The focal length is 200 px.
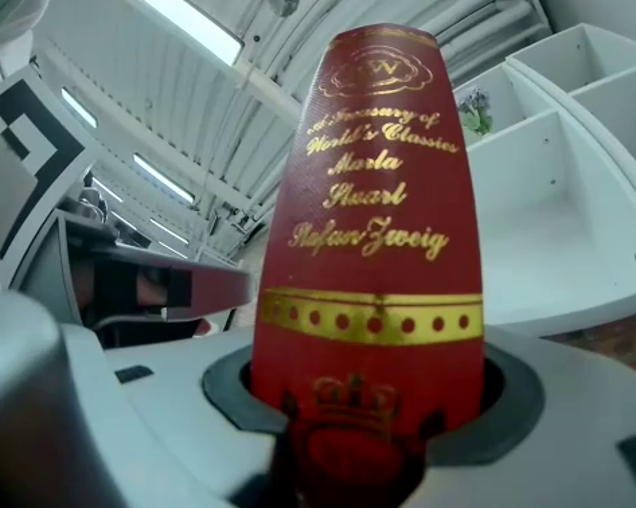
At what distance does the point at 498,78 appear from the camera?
11.18 inches

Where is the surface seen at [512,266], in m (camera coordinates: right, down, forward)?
(0.434, 0.048, 0.333)

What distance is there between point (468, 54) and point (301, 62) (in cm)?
121.3

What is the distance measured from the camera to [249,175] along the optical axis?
8.580 feet

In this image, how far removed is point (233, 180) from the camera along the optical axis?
2.832m

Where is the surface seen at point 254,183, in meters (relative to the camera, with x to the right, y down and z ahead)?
(-0.907, -0.953, 2.742)

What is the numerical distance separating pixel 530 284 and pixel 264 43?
2.065 metres

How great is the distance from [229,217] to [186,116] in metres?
1.795

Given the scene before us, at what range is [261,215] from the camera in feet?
8.609

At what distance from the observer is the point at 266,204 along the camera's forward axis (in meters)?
2.442

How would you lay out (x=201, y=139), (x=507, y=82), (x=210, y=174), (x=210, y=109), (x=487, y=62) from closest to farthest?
(x=507, y=82) → (x=487, y=62) → (x=210, y=109) → (x=201, y=139) → (x=210, y=174)

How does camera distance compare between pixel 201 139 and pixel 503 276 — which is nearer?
pixel 503 276

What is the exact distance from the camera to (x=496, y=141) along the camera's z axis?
24.5 cm

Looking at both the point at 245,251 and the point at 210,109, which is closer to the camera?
the point at 210,109

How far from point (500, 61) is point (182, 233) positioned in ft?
19.341

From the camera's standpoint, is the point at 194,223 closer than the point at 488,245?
No

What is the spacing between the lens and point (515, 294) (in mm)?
313

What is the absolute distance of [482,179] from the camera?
1.070ft

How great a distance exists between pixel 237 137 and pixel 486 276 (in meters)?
2.546

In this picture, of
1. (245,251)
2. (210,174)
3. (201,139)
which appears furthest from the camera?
(245,251)

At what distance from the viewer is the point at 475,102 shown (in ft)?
1.077

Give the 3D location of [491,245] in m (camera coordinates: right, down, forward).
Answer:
(0.426, -0.007, 0.391)

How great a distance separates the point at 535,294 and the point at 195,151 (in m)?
3.384
